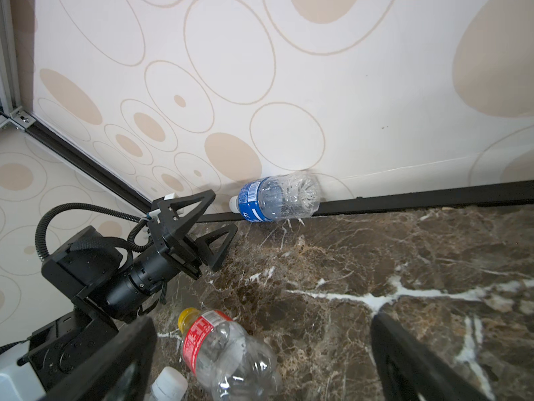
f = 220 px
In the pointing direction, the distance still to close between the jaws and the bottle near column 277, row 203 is 237 mm.
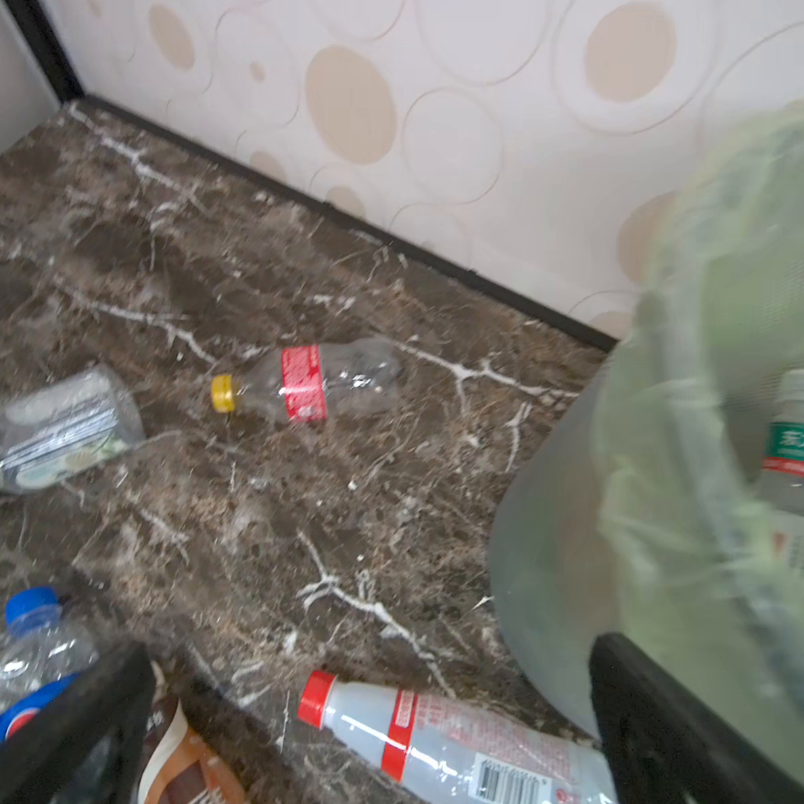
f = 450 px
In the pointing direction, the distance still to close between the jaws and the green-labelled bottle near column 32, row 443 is 235 mm.
